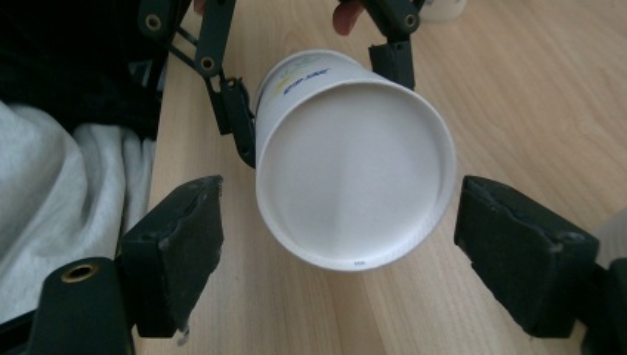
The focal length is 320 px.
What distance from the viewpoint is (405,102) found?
83mm

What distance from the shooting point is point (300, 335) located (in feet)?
0.57

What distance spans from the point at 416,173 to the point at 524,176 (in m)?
0.16

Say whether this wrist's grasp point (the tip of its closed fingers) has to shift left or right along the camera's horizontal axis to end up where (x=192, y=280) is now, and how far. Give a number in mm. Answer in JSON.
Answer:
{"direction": "left", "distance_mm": 37}

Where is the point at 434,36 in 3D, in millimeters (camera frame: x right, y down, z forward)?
(110, -128, 290)

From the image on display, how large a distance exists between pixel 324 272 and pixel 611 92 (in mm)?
244

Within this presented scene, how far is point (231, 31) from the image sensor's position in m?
0.34

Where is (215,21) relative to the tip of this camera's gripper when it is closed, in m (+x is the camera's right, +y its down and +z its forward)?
(-0.047, -0.067, 0.012)

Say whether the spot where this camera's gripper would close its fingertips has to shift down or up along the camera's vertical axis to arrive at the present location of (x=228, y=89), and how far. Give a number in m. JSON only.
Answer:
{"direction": "up", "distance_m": 0.042}

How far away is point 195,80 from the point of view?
0.30m

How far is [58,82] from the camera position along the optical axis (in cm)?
27.0

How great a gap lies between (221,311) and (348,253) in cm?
12.1

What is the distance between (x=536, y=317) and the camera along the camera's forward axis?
0.07m

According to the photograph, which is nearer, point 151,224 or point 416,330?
point 151,224

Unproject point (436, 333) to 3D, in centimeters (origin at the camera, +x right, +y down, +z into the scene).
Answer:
(6.4, 8.1, 16.4)

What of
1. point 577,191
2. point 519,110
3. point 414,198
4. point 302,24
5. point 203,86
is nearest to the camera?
point 414,198

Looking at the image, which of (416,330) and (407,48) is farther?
(416,330)

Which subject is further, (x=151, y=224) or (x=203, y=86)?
(x=203, y=86)

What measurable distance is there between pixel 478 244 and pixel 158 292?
7.7 cm

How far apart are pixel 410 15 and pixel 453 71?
5.64 inches

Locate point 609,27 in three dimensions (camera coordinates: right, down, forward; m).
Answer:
(0.248, -0.125, 0.268)

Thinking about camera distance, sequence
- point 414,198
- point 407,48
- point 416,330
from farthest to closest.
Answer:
point 416,330 → point 407,48 → point 414,198

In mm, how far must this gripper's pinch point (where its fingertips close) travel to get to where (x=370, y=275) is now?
91

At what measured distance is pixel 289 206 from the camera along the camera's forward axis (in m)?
0.09

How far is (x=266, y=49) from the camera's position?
31.1 centimetres

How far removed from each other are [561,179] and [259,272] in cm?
19.7

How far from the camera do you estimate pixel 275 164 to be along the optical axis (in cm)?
8.7
